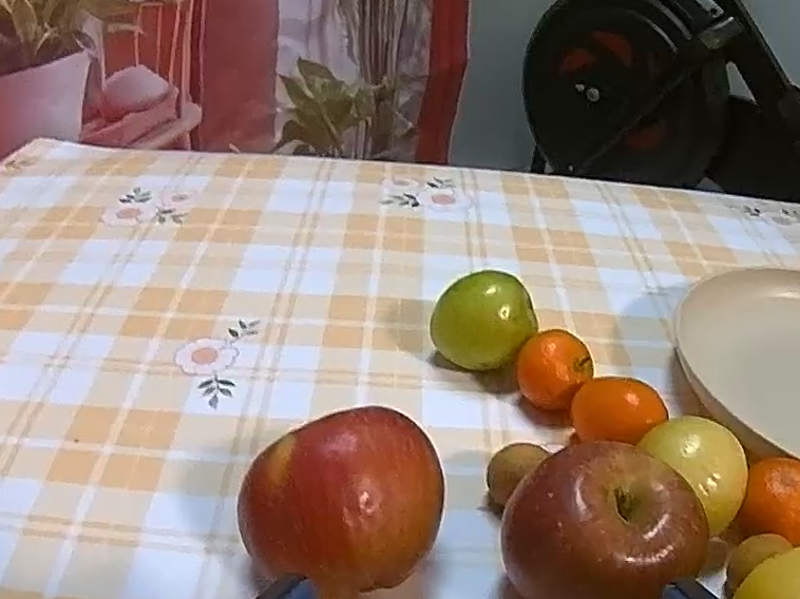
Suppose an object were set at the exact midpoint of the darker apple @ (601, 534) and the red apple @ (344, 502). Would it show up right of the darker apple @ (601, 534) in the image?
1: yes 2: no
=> 2: no
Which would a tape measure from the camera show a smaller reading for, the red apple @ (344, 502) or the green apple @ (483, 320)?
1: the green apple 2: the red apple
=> 2: the red apple
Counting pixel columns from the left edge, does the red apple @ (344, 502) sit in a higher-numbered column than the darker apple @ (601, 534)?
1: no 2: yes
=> 1: no
